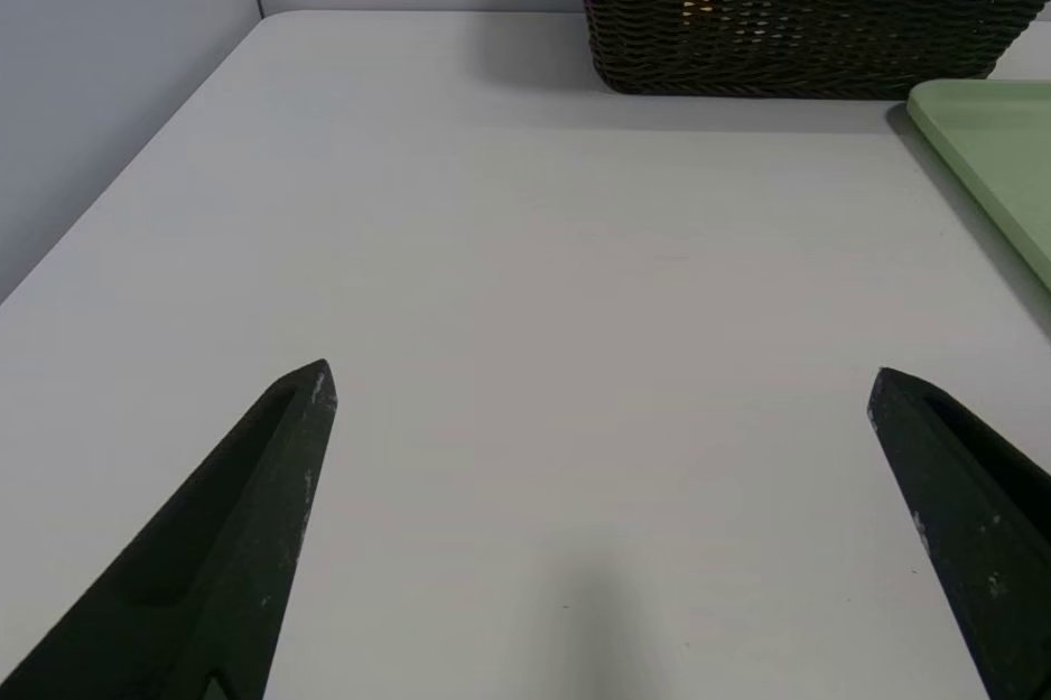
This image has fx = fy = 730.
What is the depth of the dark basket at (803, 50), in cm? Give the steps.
Physical size ≈ 23.8 cm
Opposite edges: (591, 50), (1005, 50)
Apparent size = 1005 - 591 = 414 px
Depth = focal length * physical size / apparent size = 730 * 23.8 / 414 = 42.0 cm
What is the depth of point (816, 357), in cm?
26.7
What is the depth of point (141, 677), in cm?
6.5
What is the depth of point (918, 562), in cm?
20.4
